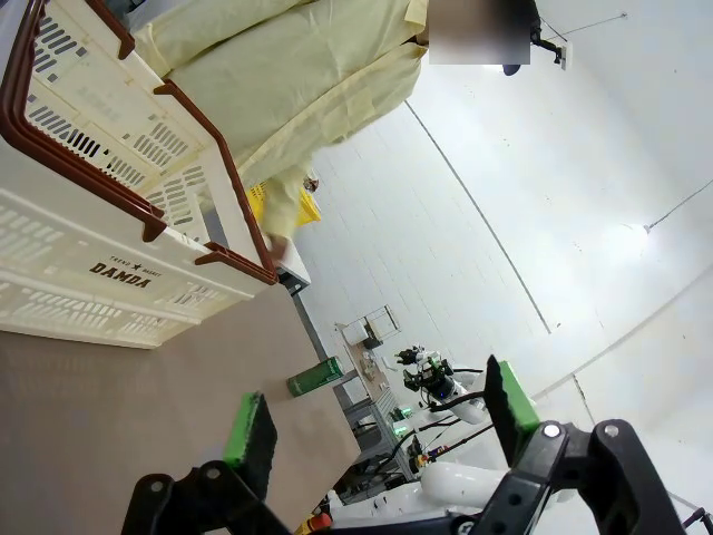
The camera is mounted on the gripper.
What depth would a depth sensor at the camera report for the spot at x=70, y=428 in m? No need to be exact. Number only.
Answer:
0.3
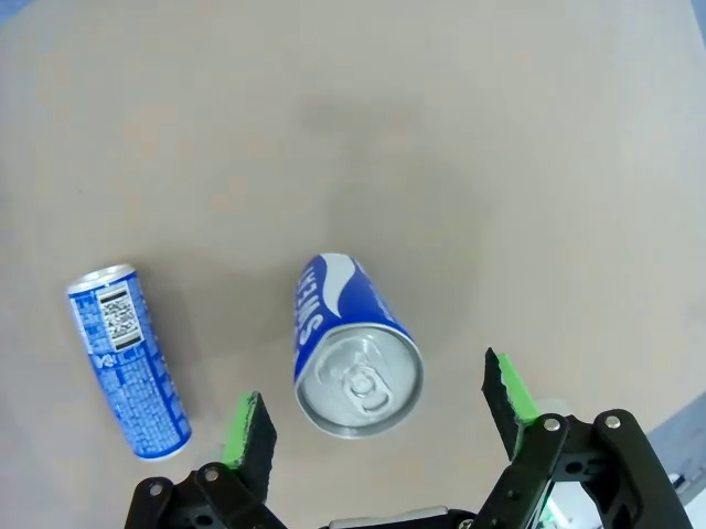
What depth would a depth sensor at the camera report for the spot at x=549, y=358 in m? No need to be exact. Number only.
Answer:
0.3
